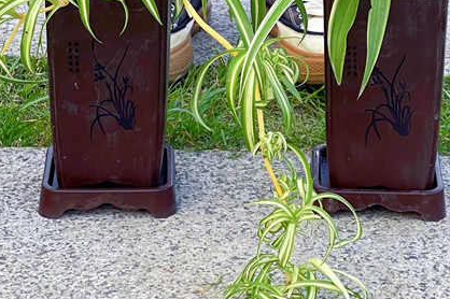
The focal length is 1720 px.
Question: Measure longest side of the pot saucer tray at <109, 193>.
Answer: 14 cm.

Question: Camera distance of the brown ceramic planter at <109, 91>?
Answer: 171 cm.

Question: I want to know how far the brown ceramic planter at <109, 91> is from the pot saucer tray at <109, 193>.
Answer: 12 cm.

